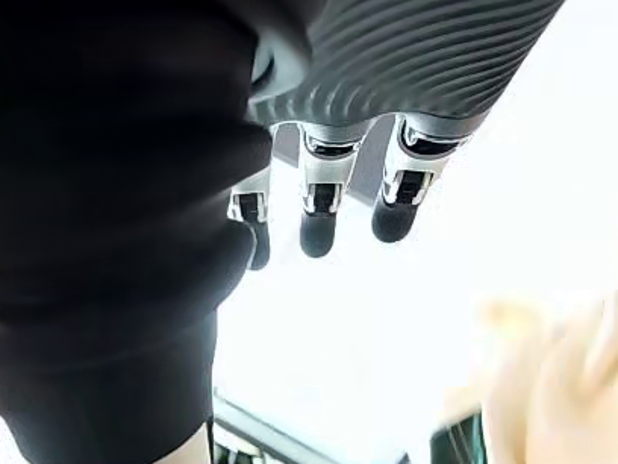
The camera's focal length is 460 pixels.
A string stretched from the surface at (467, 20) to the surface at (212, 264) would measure 5 cm.
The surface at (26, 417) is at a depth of 6 cm.
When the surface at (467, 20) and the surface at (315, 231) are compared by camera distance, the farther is the surface at (315, 231).
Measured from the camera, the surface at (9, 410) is 6 cm away.
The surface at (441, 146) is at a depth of 15 cm.
